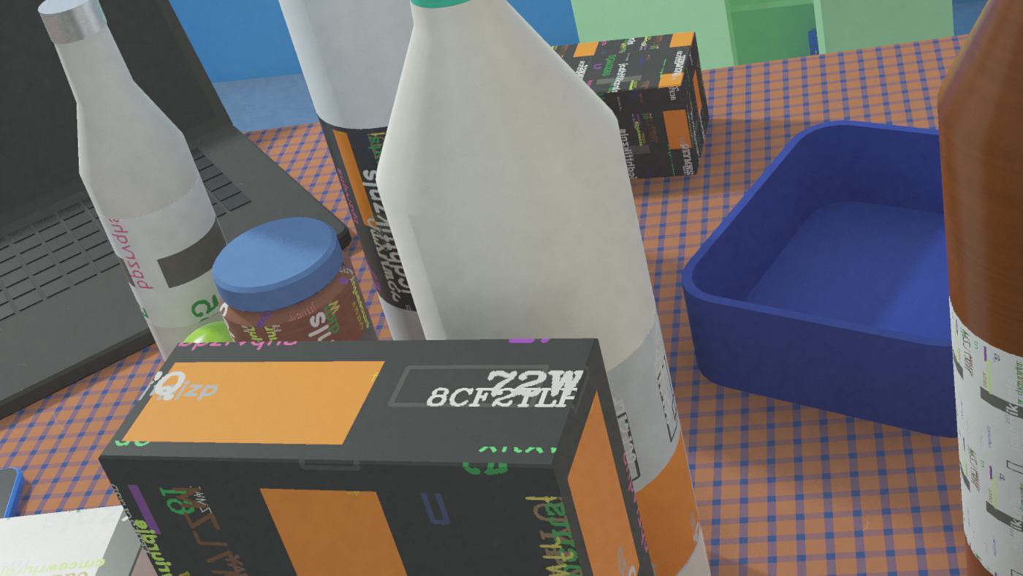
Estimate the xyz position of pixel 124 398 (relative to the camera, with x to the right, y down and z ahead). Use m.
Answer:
(-0.228, 0.065, 0.854)

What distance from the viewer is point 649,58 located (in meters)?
0.92

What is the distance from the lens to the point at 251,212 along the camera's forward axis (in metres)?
0.98

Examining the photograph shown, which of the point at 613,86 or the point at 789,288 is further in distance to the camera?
the point at 613,86

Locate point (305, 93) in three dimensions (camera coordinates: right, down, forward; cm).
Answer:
(-48.4, -45.8, 340.3)

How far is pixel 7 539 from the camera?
0.65 m

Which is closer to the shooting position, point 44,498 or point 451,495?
point 451,495

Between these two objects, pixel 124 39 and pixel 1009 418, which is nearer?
pixel 1009 418

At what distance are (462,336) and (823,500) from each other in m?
0.23

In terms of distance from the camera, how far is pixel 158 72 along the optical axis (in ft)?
3.58

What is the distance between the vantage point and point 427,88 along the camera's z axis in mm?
477

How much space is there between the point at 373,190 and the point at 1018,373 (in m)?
0.36

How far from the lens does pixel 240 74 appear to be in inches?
139.34

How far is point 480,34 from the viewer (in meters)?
0.47

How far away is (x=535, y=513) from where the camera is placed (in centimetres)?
42.7

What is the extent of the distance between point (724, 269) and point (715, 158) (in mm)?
176

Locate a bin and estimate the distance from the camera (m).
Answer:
(838, 260), 0.804 m

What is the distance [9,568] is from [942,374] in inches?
16.68
